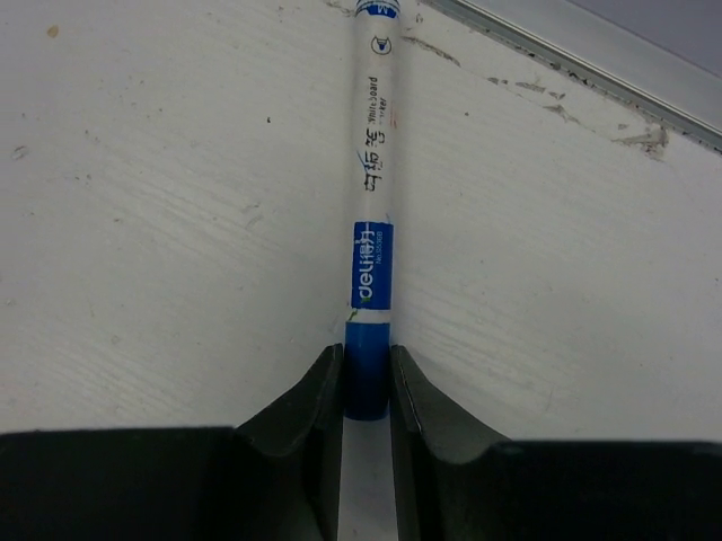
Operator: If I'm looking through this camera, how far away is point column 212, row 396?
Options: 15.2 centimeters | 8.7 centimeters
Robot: 15.2 centimeters
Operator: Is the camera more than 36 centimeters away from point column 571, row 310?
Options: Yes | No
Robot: No
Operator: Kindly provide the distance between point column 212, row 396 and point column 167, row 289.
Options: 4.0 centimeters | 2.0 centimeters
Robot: 4.0 centimeters
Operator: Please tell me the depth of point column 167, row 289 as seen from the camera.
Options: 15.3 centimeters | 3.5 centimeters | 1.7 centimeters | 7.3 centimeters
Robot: 15.3 centimeters
